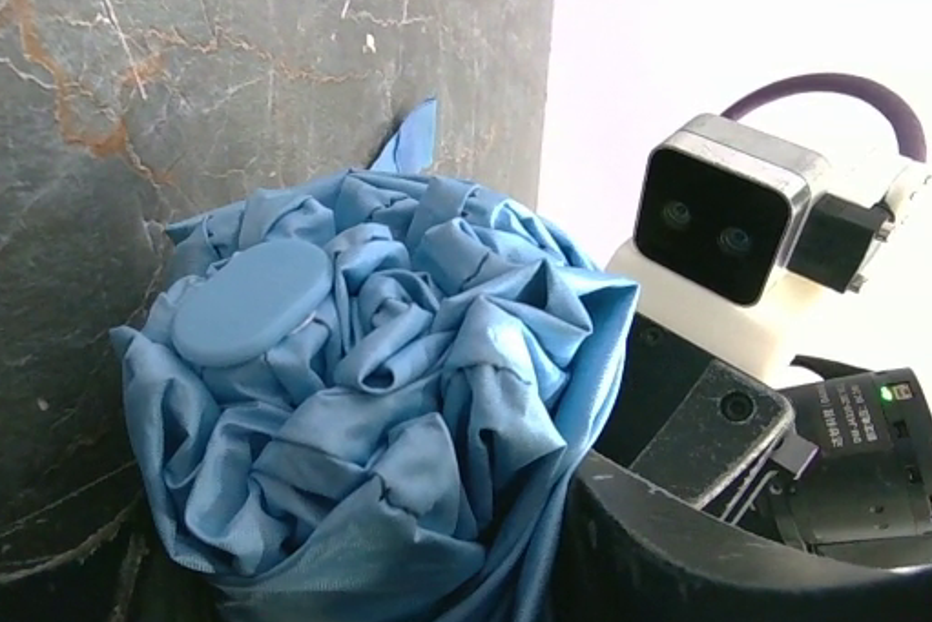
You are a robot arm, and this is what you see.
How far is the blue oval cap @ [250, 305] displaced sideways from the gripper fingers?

I'd say 15 millimeters left.

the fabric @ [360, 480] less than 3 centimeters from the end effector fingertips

no

